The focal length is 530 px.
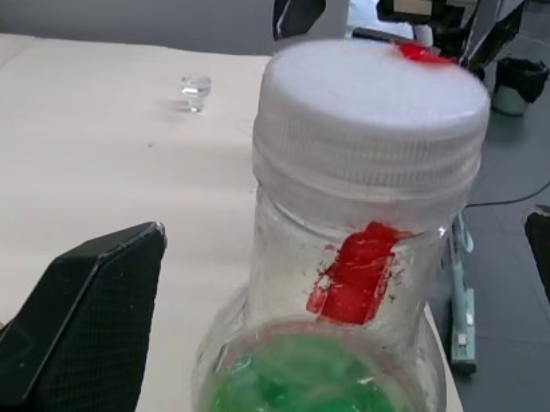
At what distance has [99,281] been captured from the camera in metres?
0.073

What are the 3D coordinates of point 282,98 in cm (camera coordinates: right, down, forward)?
(0.1, -1.5, 7.5)

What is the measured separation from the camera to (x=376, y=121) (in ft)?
0.232

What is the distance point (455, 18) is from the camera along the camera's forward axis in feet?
0.778

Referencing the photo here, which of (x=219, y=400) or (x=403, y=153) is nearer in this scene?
(x=403, y=153)

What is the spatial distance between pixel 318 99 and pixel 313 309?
0.044m

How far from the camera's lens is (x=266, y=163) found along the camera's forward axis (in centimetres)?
8.1

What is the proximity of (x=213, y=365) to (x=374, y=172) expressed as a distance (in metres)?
0.073

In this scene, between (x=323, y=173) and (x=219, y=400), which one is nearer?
(x=323, y=173)

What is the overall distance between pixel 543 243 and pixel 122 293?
0.069m

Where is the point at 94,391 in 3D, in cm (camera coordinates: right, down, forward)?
(-2.3, 2.4, 7.0)

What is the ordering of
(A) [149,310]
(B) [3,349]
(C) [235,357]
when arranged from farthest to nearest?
1. (C) [235,357]
2. (A) [149,310]
3. (B) [3,349]

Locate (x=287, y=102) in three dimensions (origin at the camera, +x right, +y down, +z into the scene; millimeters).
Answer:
(2, -15, 74)

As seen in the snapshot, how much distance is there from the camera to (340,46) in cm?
9.0

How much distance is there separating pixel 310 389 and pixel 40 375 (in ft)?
0.209

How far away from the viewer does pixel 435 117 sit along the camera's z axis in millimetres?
74

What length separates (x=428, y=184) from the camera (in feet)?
0.253

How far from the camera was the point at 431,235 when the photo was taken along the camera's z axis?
8.5 centimetres

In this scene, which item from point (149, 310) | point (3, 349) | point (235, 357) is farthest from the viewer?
point (235, 357)

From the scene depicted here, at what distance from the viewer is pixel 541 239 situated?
0.291ft

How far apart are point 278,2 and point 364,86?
0.551 ft
